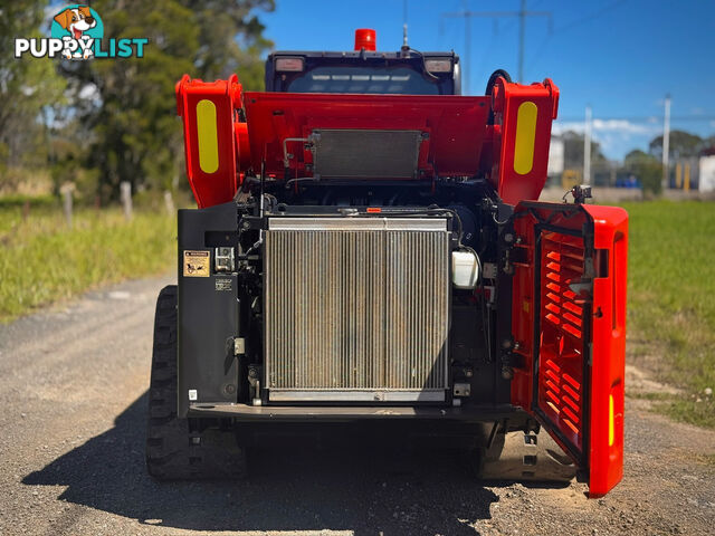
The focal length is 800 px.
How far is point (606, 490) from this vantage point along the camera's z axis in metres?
3.54

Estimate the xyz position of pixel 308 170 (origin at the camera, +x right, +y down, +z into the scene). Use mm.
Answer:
(-316, -636, 5227)

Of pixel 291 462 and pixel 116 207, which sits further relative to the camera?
pixel 116 207

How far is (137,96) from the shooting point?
99.2 feet

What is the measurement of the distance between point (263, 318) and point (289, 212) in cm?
61

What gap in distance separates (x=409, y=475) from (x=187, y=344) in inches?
69.8

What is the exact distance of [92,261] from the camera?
47.1 ft

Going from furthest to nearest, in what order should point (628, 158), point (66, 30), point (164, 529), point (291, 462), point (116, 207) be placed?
point (628, 158), point (116, 207), point (66, 30), point (291, 462), point (164, 529)

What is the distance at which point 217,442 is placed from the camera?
4.75 metres

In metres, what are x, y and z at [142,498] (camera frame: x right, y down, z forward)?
(-1.26, 1.35, 4.71)

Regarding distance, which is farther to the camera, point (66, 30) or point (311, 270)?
point (66, 30)

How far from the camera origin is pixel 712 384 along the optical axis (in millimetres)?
7406

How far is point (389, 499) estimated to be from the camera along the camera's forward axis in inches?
186

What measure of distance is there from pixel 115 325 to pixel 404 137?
21.9ft

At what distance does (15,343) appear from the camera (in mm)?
9258

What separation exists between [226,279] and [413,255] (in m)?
1.01

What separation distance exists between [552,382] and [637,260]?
44.3ft

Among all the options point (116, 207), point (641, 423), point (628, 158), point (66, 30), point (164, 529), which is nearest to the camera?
point (164, 529)

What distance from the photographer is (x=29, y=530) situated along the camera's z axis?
421 centimetres

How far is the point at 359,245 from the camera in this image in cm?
427

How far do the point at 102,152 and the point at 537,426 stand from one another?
94.5ft

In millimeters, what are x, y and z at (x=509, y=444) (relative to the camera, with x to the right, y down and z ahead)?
(890, 1034, 4691)
